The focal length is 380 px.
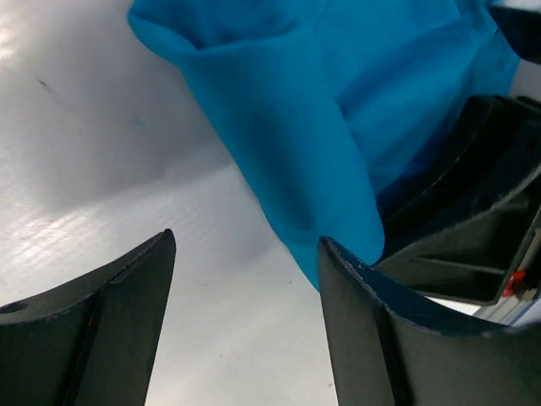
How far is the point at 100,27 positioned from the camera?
0.138 meters

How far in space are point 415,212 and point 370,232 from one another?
0.047 metres

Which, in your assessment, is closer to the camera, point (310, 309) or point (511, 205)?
point (511, 205)

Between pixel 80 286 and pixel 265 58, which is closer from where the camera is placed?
pixel 80 286

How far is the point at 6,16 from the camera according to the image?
0.124 metres

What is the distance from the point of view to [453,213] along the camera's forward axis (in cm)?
19.0

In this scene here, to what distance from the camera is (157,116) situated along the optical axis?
0.162 meters

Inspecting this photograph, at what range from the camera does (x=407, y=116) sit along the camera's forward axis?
206 millimetres

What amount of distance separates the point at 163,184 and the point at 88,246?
45 mm

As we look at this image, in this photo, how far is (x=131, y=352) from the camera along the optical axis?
0.333 ft

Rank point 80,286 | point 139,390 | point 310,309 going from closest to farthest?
1. point 80,286
2. point 139,390
3. point 310,309

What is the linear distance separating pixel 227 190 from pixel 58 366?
13.5cm

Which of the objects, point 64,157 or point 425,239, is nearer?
point 64,157

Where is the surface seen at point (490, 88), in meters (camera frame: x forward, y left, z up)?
(0.235, -0.138, 0.072)

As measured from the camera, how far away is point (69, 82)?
5.54 inches

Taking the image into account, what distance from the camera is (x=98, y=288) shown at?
87mm

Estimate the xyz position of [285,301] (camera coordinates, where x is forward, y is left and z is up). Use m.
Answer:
(0.251, -0.010, -0.065)

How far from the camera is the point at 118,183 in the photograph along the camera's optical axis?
16.6cm

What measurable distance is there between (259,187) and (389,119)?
84 millimetres

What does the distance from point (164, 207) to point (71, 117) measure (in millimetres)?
58

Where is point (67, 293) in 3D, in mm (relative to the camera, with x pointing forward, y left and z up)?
(84, 47, -21)

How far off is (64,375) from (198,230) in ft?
0.425

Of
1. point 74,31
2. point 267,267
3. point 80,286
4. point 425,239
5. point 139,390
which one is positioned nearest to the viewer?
point 80,286
